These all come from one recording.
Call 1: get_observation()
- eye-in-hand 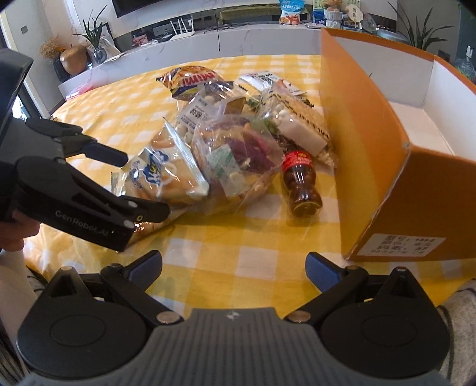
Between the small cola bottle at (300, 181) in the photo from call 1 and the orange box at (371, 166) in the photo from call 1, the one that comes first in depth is the orange box.
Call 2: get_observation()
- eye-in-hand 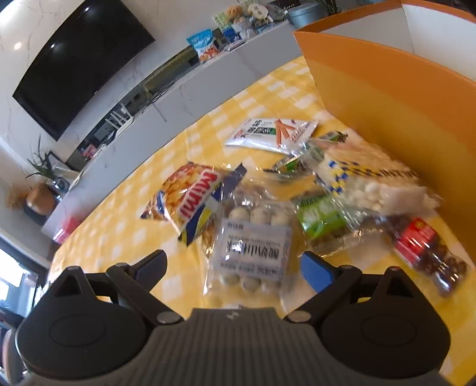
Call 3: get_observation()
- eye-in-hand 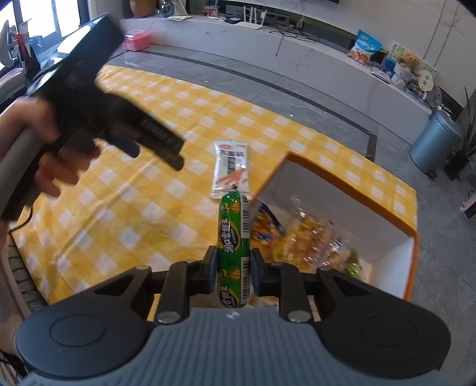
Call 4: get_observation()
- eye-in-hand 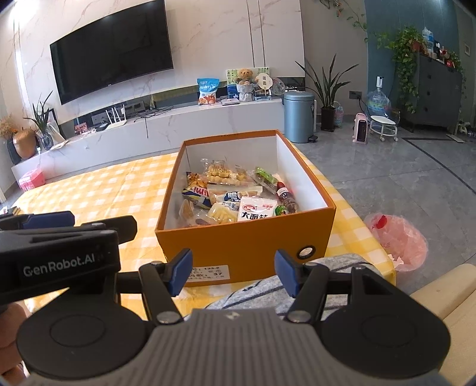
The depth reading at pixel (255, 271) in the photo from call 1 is 16.2 cm.
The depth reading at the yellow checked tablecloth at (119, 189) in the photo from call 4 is 50.2 cm.
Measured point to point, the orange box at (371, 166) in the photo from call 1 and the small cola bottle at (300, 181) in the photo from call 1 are 7.3 cm apart.
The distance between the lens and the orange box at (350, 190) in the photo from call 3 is 23.9 cm.
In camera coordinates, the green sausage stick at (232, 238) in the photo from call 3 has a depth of 12.1 cm.
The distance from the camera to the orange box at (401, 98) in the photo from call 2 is 10.3 cm.
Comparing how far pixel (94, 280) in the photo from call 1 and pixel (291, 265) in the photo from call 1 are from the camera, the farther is pixel (291, 265) in the photo from call 1.
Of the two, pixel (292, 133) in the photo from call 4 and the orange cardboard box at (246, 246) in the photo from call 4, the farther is pixel (292, 133) in the photo from call 4.
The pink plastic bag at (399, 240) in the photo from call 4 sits 53.4 cm from the camera.
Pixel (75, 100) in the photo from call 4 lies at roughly 161.7 cm from the camera.
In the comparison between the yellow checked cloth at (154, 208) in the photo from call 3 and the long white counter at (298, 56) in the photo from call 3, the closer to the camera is the yellow checked cloth.
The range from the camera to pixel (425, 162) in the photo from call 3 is 101.4 cm.
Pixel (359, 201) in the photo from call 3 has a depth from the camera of 24.1 cm.
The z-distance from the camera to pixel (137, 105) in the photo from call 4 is 178.0 cm.
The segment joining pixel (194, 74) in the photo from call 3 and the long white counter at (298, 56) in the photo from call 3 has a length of 72.4 cm.
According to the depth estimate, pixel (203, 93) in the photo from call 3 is 47.1 cm from the camera.
